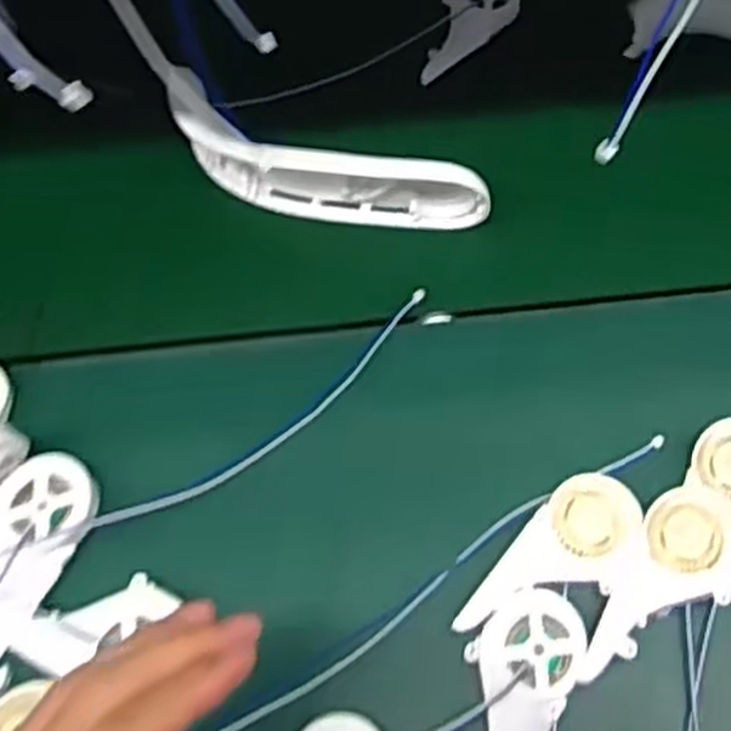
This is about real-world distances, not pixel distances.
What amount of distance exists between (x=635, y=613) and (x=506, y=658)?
5.7 centimetres

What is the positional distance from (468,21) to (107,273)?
40.6cm

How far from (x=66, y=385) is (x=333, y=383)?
133 mm

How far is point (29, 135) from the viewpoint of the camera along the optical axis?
2.401 ft

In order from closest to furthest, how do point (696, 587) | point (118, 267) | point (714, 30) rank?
1. point (696, 587)
2. point (714, 30)
3. point (118, 267)

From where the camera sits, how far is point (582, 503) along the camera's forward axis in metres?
0.408

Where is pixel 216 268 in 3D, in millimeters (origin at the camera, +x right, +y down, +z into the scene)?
(-131, -95, 847)

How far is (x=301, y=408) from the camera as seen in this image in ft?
1.531

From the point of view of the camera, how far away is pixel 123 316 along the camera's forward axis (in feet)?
2.646

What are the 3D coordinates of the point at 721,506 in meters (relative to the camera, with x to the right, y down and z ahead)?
(0.160, 0.062, 0.389)

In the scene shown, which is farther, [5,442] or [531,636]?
[5,442]

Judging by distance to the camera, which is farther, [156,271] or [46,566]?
[156,271]

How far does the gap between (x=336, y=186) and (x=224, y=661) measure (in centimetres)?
27.7

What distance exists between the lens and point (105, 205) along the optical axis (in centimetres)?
78.5

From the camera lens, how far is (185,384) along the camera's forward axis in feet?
1.579

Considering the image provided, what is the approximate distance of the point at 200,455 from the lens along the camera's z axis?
463 millimetres

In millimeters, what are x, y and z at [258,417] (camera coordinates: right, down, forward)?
(-49, 22, 468)

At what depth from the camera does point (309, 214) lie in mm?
519

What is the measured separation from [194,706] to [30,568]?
0.179 meters

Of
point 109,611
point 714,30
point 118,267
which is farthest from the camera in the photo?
point 118,267

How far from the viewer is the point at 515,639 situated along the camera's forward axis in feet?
1.289
